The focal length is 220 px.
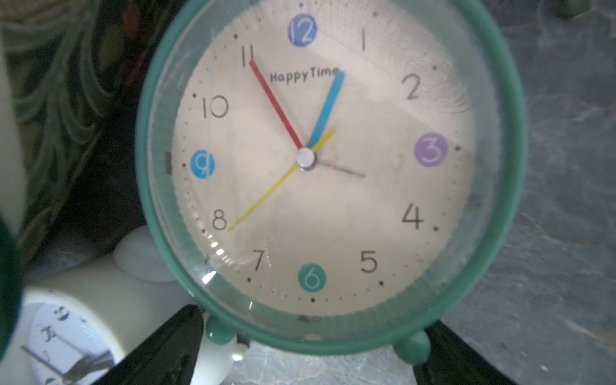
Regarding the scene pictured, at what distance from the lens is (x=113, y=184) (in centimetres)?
12.3

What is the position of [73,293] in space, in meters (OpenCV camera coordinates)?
(-0.088, 0.037, 0.083)

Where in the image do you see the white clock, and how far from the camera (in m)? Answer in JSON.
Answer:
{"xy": [100, 299], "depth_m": 0.084}

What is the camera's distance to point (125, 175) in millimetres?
122

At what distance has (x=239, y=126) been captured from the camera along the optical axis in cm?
8.2

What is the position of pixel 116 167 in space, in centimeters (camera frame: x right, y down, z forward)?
(-10.5, -1.3, 12.2)

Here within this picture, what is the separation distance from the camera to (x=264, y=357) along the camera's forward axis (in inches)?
4.54

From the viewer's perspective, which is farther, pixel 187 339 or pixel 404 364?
pixel 404 364

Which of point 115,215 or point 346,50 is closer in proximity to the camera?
point 346,50

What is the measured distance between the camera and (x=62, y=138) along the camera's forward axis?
69 millimetres

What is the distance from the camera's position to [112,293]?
0.291 ft

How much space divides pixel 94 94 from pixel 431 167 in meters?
0.122

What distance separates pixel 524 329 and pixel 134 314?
168 millimetres

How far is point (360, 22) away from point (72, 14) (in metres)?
0.086

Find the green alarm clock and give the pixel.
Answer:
(310, 166)

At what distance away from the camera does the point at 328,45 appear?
7.6 centimetres

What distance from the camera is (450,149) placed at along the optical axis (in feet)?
0.234

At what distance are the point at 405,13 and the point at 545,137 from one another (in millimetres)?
79
